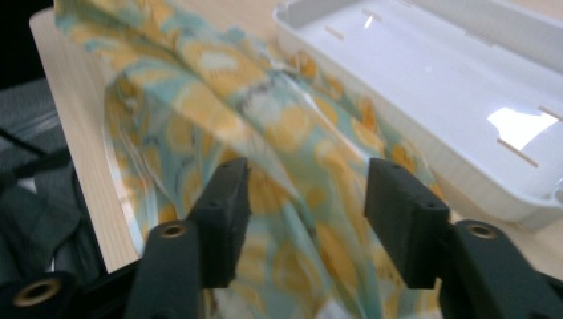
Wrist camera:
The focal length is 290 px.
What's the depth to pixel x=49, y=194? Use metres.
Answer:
0.295 metres
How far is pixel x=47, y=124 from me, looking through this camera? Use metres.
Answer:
1.197 metres
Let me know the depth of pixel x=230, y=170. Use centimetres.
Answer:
9.4 centimetres
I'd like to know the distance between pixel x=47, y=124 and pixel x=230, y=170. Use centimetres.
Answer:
147.1 centimetres
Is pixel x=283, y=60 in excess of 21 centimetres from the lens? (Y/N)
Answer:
Y
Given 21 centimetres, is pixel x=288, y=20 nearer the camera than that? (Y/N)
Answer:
N
